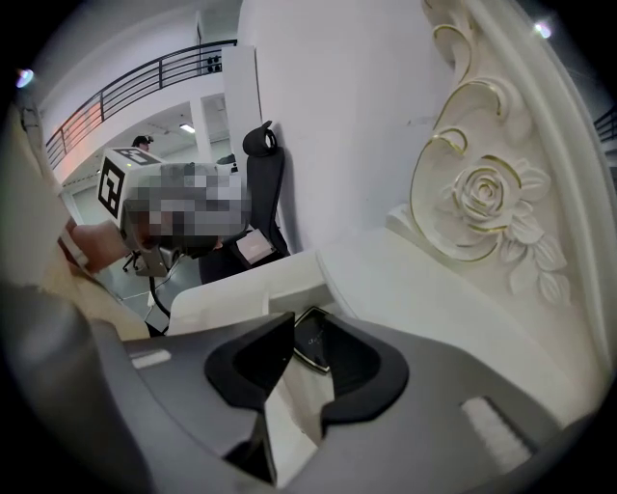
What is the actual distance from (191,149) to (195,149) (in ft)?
0.381

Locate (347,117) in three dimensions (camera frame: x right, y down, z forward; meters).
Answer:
(0.077, -0.266, 0.245)

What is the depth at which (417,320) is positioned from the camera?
10.0cm

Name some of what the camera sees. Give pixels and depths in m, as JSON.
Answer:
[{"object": "black case", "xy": [311, 346], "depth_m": 0.146}, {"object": "drawer", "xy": [241, 293], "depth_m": 0.249}]

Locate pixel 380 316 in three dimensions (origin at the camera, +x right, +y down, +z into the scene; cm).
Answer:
(5.9, 6.3, 10.9)

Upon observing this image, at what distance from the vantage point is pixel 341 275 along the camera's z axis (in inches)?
5.94

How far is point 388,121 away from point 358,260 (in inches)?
8.91

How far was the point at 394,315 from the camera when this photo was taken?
4.25 inches

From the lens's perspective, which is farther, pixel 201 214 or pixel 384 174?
pixel 384 174

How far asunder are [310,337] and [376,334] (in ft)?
0.363

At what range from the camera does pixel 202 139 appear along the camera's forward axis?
208.0cm

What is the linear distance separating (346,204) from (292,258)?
0.621ft

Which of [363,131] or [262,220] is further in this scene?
[262,220]

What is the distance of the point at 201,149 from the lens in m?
2.175

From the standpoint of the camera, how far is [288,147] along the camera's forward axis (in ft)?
1.925

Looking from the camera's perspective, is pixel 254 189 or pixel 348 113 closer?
pixel 348 113

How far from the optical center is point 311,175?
1.566 feet

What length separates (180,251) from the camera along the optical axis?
165mm
